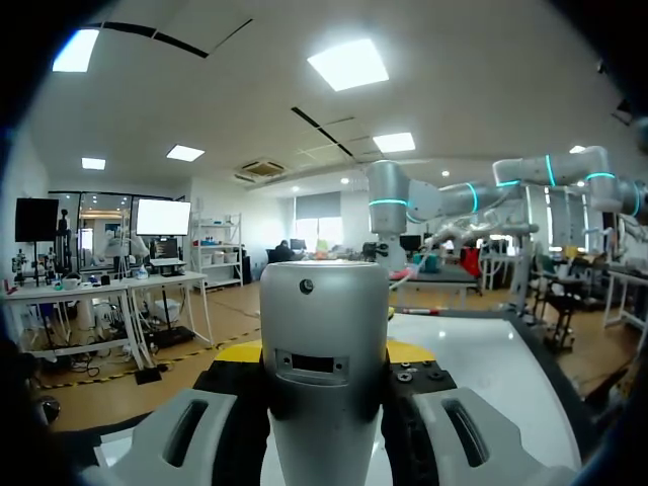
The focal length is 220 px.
Find the depth of the probe near 324,396. Measure in cm. Round it.
It's roughly 7 centimetres from the lens.
Find the depth of the surface at 359,114. Measure in cm. Round it.
It's roughly 230 centimetres from the lens.
Find the depth of the surface at 334,271. Measure in cm. Round it.
It's roughly 8 centimetres from the lens.
Find the depth of the surface at 471,342. Measure in cm. Round it.
It's roughly 44 centimetres from the lens.
Find the depth of the surface at 497,143. Measure in cm. Round it.
It's roughly 230 centimetres from the lens.
Find the depth of the surface at 207,204. Measure in cm. Round it.
It's roughly 435 centimetres from the lens.
